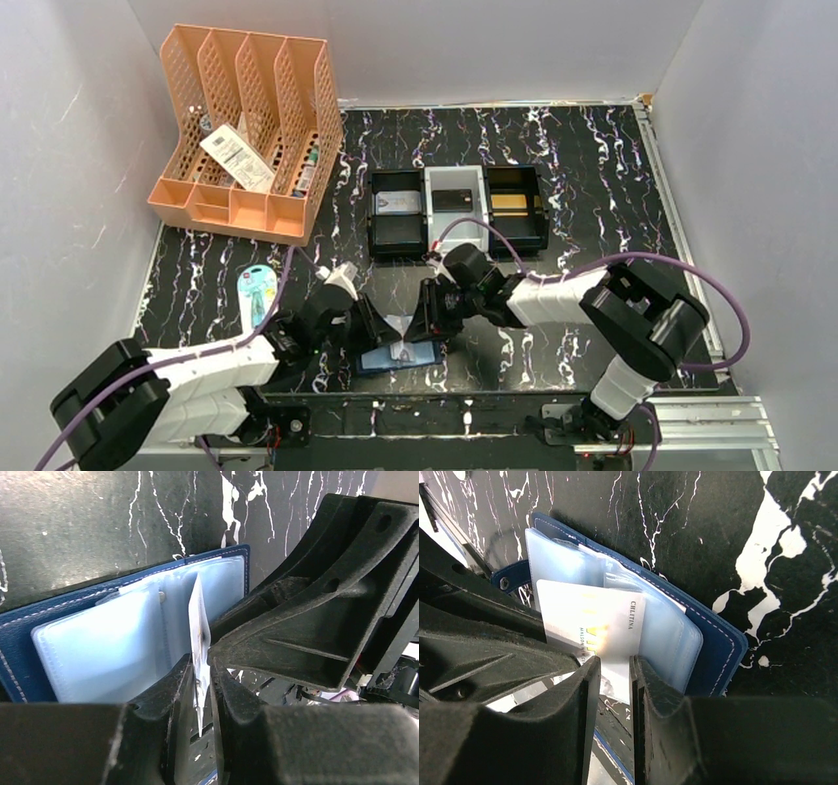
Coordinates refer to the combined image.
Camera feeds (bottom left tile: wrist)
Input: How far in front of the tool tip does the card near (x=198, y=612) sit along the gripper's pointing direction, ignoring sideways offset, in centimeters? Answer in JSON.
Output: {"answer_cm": 2.0}
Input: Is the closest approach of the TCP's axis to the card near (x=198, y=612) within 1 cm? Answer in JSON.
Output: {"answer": false}
